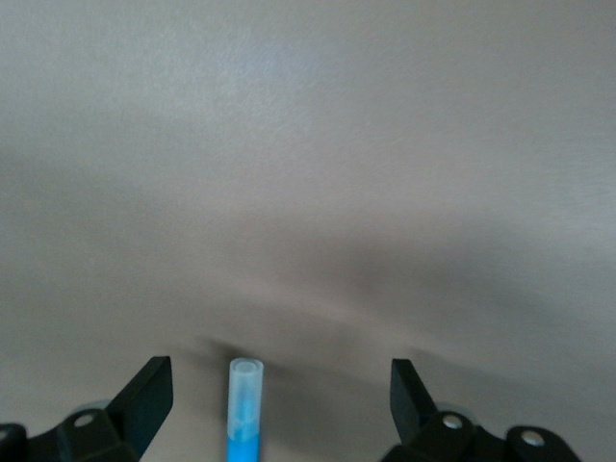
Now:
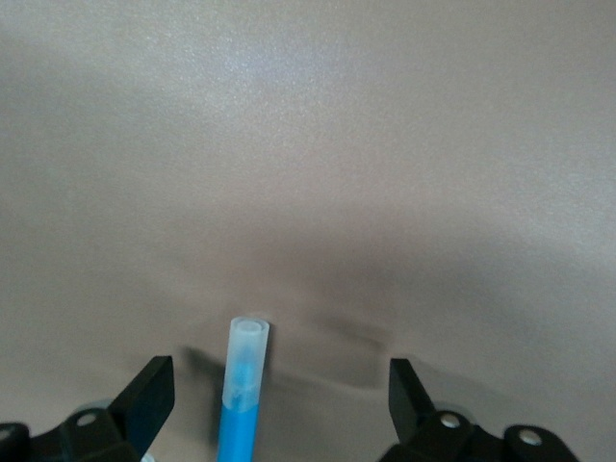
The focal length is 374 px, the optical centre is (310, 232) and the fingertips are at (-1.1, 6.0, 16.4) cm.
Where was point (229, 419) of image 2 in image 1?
[233, 446]
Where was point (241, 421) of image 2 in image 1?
[243, 447]
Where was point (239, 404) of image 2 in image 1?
[241, 435]
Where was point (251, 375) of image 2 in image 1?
[250, 410]
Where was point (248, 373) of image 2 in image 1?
[248, 409]
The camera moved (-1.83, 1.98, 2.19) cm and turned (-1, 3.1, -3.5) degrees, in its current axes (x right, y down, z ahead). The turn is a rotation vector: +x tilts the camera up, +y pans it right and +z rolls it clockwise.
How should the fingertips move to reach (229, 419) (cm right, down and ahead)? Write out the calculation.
Same point in image 1: (233, 446)
Lens distortion: small
With the camera's turn undone = (233, 446) rotated by (1, -3.1, 3.5) degrees = (200, 435)
Disparity in x = 200 - 229 = -29 px
Pixels from centre = 200 - 310 = -110 px
Depth = (focal length · move right - pixels from centre · move ahead) / disparity = (374 · (-1.83) - (-110) · 2.19) / (-29) = (-684.42 - (-240.9)) / (-29) = -443.52 / (-29) = 15.3 cm
Right of the camera = (x - centre x) · depth / focal length = (229 - 310) · 15.3 / 374 = -3.3 cm
Down from the camera = (y - centre y) · depth / focal length = (419 - 232) · 15.3 / 374 = 7.6 cm
Offset = (right, down, depth) - fingertips = (-3.3, 7.6, 15.3) - (-1.1, 6.0, 16.4) = (-2.2, 1.6, -1.1) cm
Between the fingers? maybe
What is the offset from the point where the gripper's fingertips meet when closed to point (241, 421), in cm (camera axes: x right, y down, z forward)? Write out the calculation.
Same point in image 1: (243, 447)
Lens distortion: small
With the camera's turn undone = (243, 447) rotated by (1, -3.1, 3.5) degrees = (210, 436)
Disparity in x = 210 - 241 = -31 px
Pixels from centre = 210 - 310 = -100 px
Depth = (focal length · move right - pixels from centre · move ahead) / disparity = (374 · (-1.83) - (-100) · 2.19) / (-31) = (-684.42 - (-219)) / (-31) = -465.42 / (-31) = 15.0 cm
Right of the camera = (x - centre x) · depth / focal length = (241 - 310) · 15.0 / 374 = -2.8 cm
Down from the camera = (y - centre y) · depth / focal length = (421 - 232) · 15.0 / 374 = 7.6 cm
Offset = (right, down, depth) - fingertips = (-2.8, 7.6, 15.0) - (-1.1, 6.0, 16.4) = (-1.7, 1.6, -1.4) cm
Between the fingers? maybe
